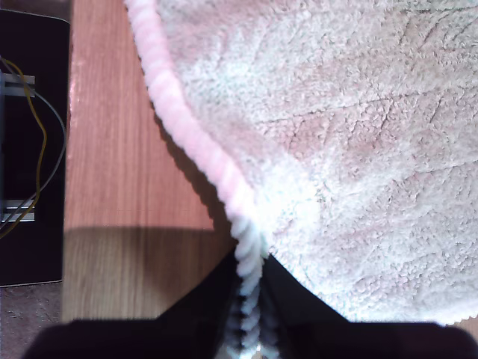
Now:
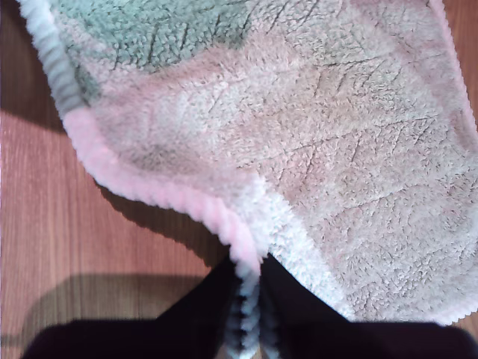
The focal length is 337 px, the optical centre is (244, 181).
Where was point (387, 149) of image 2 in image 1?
[468, 114]
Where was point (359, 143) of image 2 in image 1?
[440, 104]
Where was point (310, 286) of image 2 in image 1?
[373, 248]
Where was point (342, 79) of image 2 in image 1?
[432, 29]
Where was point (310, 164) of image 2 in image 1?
[385, 119]
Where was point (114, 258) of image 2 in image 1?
[180, 194]
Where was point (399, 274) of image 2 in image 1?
[460, 248]
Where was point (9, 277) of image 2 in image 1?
[77, 199]
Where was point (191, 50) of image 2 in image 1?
out of view
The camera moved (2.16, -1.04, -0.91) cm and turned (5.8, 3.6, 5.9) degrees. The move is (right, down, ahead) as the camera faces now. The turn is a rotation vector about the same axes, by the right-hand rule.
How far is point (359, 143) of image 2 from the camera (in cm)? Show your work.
Same point in image 1: (440, 104)
Lens distortion: small
Corrected for the turn = (440, 104) rotated by (-5.8, -3.6, -5.9) degrees = (402, 124)
Shift in x = 402 - 359 = 43 px
Pixels from centre = 402 - 244 = 158 px
Depth = (focal length · move right - pixels from centre · move ahead) / shift = (337 · 2.16 - 158 · (-0.91)) / 43 = (727.92 - (-143.78)) / 43 = 871.7 / 43 = 20.3 cm
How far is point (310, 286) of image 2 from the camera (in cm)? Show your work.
Same point in image 1: (373, 248)
Lens distortion: small
Corrected for the turn = (373, 248) rotated by (-5.8, -3.6, -5.9) degrees = (360, 270)
Shift in x = 360 - 310 = 50 px
Pixels from centre = 360 - 244 = 116 px
Depth = (focal length · move right - pixels from centre · move ahead) / shift = (337 · 2.16 - 116 · (-0.91)) / 50 = (727.92 - (-105.56)) / 50 = 833.48 / 50 = 16.7 cm
